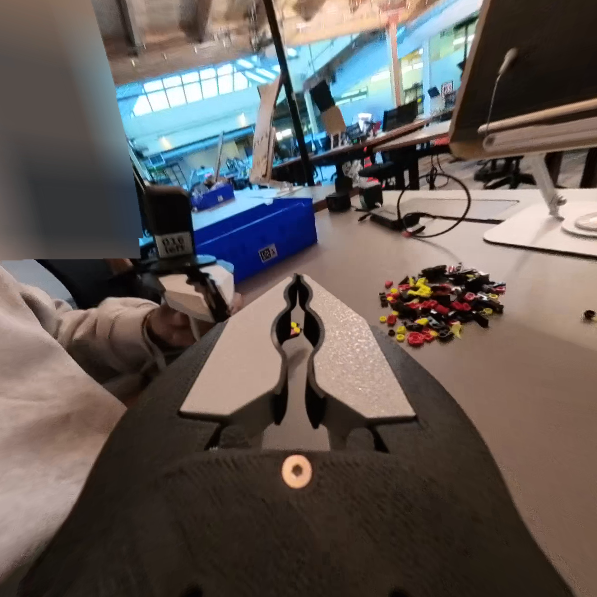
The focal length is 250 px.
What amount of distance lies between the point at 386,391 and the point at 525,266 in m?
0.358

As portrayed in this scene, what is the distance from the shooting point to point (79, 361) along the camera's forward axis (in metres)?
0.357

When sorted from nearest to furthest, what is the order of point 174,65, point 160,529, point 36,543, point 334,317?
point 160,529
point 334,317
point 36,543
point 174,65

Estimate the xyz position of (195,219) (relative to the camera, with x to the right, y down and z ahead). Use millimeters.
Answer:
(-644, -493, 1559)

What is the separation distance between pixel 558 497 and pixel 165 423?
0.679 ft

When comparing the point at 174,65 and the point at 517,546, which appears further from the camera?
the point at 174,65

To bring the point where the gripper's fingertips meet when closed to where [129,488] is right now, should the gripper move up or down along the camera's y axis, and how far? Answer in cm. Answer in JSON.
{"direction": "down", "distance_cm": 5.3}

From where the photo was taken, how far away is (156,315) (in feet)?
1.022

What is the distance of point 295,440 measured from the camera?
21.0 centimetres

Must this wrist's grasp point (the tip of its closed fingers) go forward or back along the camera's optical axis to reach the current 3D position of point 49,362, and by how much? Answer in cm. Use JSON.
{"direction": "forward", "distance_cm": 10.9}

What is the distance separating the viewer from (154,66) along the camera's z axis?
4.689 metres

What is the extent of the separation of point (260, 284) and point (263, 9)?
278.20 inches

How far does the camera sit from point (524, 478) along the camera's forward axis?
0.487 ft

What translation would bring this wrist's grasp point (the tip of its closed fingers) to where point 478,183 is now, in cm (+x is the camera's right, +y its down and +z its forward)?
(195.2, -123.2, 255.6)

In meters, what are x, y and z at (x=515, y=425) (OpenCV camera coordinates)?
(0.150, 0.087, 0.173)

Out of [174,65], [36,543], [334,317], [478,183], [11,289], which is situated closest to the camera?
[334,317]

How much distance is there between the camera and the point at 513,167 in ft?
6.747

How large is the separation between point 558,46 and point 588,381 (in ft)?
1.092

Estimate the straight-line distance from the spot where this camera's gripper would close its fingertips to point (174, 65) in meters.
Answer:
6.857

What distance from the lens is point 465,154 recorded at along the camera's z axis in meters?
0.350

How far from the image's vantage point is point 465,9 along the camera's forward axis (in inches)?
193.93

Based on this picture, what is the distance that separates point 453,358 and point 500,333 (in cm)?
5.5

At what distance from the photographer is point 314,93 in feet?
8.115

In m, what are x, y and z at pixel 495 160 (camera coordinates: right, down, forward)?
(2.166, -1.522, 2.758)

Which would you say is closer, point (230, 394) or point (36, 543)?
point (230, 394)

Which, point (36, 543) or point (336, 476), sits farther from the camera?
point (36, 543)

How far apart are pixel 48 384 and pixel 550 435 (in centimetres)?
41.3
